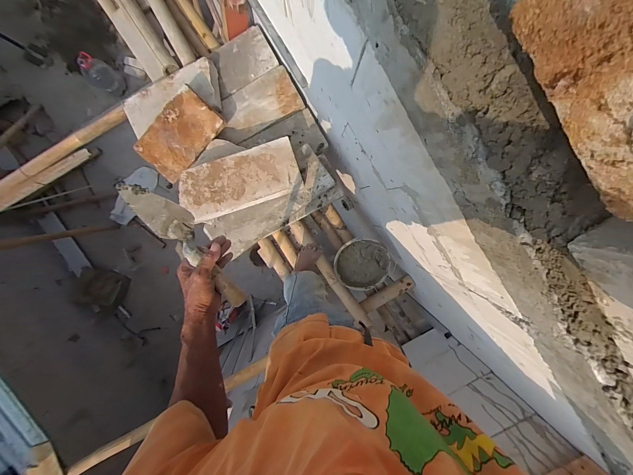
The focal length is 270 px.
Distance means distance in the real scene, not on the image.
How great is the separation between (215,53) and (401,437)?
1651mm

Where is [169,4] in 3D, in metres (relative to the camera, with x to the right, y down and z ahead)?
(-0.744, -1.182, 1.377)

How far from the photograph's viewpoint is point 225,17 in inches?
48.35

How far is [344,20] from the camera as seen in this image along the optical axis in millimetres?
506

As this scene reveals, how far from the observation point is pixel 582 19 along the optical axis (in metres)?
0.206

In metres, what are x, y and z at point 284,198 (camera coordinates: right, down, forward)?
(-0.137, -0.170, 1.180)

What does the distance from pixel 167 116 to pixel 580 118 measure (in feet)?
4.250

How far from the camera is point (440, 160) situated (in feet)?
1.561

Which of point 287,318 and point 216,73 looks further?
point 216,73

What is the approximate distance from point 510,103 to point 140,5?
1.848 metres

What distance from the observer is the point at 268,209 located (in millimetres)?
1213

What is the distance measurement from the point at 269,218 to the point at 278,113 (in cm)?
49.5

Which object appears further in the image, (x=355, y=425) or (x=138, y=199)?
(x=138, y=199)

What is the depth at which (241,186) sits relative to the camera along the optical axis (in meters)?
1.080

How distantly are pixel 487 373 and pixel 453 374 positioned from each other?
4.97 inches

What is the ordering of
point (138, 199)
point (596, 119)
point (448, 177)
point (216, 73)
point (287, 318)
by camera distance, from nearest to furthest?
point (596, 119) → point (138, 199) → point (448, 177) → point (287, 318) → point (216, 73)

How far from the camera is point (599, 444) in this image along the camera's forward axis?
58.0 centimetres

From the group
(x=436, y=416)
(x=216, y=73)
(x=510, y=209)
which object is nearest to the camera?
(x=436, y=416)

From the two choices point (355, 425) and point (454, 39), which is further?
point (454, 39)

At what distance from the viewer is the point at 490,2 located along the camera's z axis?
31.9 cm

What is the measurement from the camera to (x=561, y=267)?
0.379 m

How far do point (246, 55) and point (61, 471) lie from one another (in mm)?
2663

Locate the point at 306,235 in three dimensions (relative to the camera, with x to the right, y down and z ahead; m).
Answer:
(-0.050, -0.008, 1.366)
